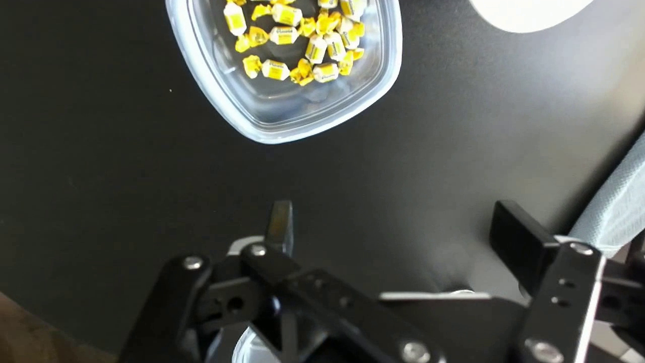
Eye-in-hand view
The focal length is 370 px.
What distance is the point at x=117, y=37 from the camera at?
Roughly 30.5 centimeters
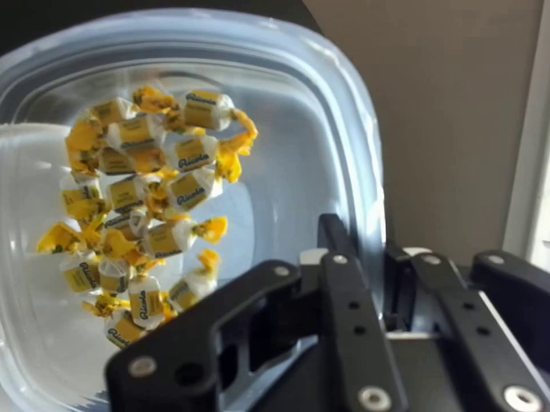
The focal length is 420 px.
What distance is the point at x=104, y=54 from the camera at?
Roughly 17.7 centimeters
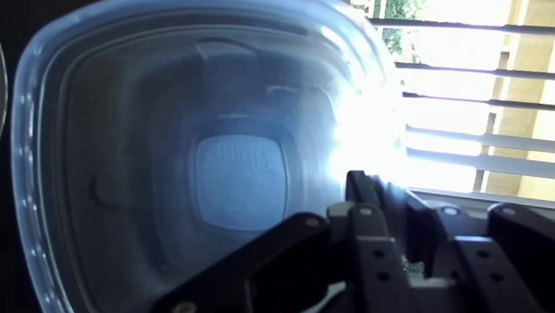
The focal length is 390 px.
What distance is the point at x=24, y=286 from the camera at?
Roughly 33.7 centimeters
